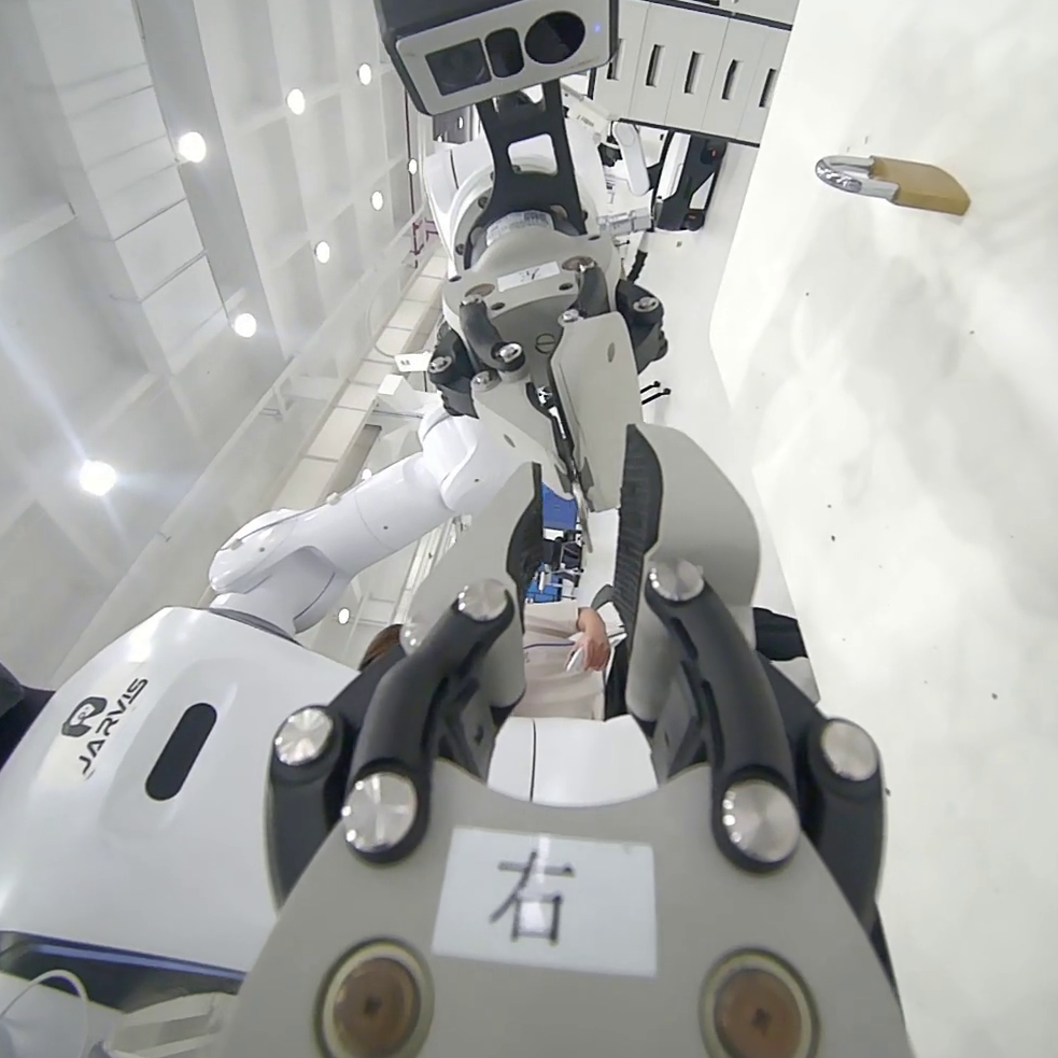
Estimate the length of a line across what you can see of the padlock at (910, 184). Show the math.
Real size ~ 6.7 cm
Endpoints: (814, 168), (966, 194)
Apparent size = sqrt((966 - 814)**2 + (194 - 168)**2) = 154 px
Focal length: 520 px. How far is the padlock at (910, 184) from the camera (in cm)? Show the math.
Distance = focal length * real size / apparent size = 520 * 6.7 / 154 = 22.6 cm
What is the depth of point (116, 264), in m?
3.004
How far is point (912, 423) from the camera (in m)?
0.245
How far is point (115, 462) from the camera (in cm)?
326.4
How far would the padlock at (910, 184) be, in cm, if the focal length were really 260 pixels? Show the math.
Distance = focal length * real size / apparent size = 260 * 6.7 / 154 = 11.3 cm
